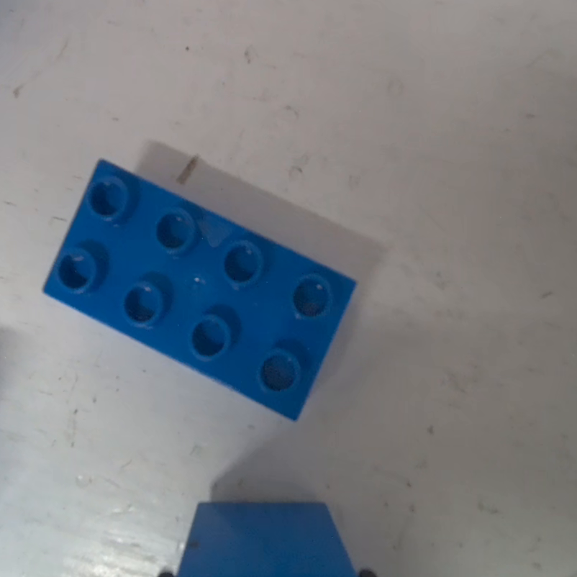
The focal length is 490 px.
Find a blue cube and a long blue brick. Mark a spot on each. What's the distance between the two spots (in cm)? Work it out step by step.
Blue cube: at (263, 544), depth ≈ 9.4 cm
Long blue brick: at (200, 287), depth ≈ 10.6 cm
Gap in the image plane ≈ 4.9 cm
Depth gap = 10.6 − 9.4 = 1.2 cm
Total distance = √(gap in the image plane² + depth gap²) = √(4.9² + 1.2²) = 5.0 cm
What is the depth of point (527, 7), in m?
0.122
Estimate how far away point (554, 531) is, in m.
0.117
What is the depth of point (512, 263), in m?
0.120
